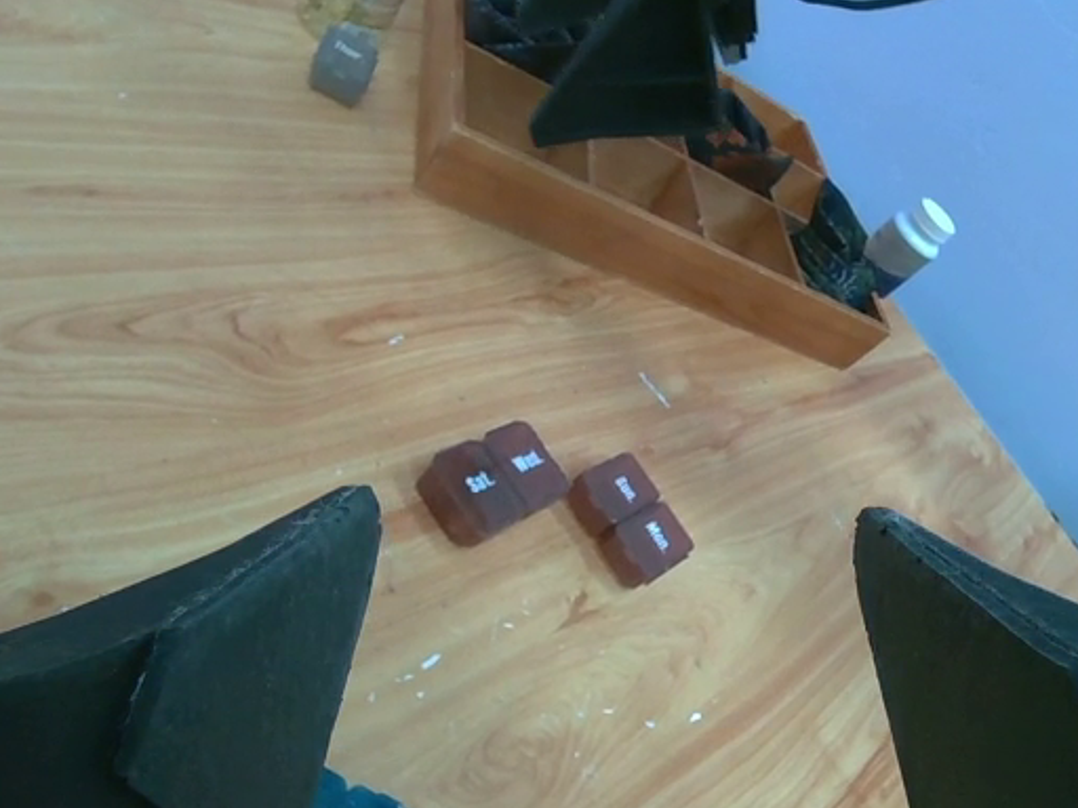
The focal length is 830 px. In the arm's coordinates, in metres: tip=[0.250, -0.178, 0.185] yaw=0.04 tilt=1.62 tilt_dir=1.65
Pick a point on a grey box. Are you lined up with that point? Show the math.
Grey box: pixel (344, 59)
Going straight down, the gripper lands at: (312, 792)
Error right in the image: about -0.094 m (as if seen from straight overhead; perspective puts the point's pixel right of the landing spot)
Error up in the image: about 0.350 m
Image right, in the arm's axes = (cos(yaw), sin(yaw)) = (cos(0.04), sin(0.04)) = (0.999, 0.040)
Image up, in the arm's axes = (-sin(yaw), cos(yaw)) = (-0.040, 0.999)
Move = error right * image right + error up * image up = -0.094 * (0.999, 0.040) + 0.350 * (-0.040, 0.999) = (-0.108, 0.346) m
Goal = tip + move = (0.250, -0.178) + (-0.108, 0.346) = (0.142, 0.168) m
Length of the move = sqrt((-0.108)^2 + 0.346^2) = 0.362 m
Lined up (within 0.02 m)? 0.362 >= 0.02, so no
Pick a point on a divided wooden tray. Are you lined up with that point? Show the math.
Divided wooden tray: pixel (626, 207)
Going straight down, the gripper lands at: (312, 792)
Error right in the image: about 0.075 m
Error up in the image: about 0.325 m
Image right, in the arm's axes = (cos(yaw), sin(yaw)) = (cos(0.04), sin(0.04)) = (0.999, 0.040)
Image up, in the arm's axes = (-sin(yaw), cos(yaw)) = (-0.040, 0.999)
Move = error right * image right + error up * image up = 0.075 * (0.999, 0.040) + 0.325 * (-0.040, 0.999) = (0.062, 0.328) m
Goal = tip + move = (0.250, -0.178) + (0.062, 0.328) = (0.312, 0.150) m
Length of the move = sqrt(0.062^2 + 0.328^2) = 0.334 m
Lined up (within 0.02 m)? 0.334 >= 0.02, so no
